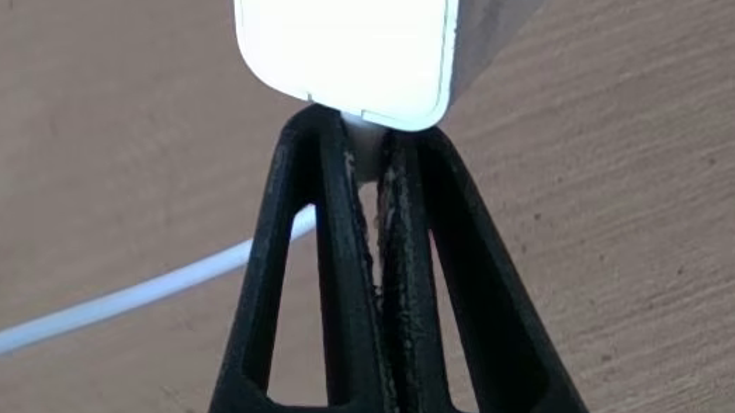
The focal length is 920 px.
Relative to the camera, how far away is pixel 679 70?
254mm

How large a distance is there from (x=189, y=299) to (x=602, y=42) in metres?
0.133

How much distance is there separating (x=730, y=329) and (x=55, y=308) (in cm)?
16.8

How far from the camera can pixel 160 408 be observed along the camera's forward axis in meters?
0.226

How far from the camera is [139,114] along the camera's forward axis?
0.261m

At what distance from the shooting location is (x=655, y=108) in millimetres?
250

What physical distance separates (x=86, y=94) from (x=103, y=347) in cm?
7.8

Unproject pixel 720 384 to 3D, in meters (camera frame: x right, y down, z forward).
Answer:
(0.081, 0.041, 0.220)

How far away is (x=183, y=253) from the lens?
0.794 ft

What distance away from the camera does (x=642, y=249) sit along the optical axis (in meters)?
0.235

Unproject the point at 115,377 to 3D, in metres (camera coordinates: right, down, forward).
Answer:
(-0.064, 0.044, 0.229)

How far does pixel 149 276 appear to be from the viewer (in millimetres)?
240

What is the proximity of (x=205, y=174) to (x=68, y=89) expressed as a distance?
0.054m

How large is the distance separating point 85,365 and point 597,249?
13.3cm

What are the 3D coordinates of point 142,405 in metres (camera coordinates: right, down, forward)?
(-0.056, 0.050, 0.226)

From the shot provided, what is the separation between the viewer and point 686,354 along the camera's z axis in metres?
0.223

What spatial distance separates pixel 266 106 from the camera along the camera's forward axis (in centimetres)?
25.9
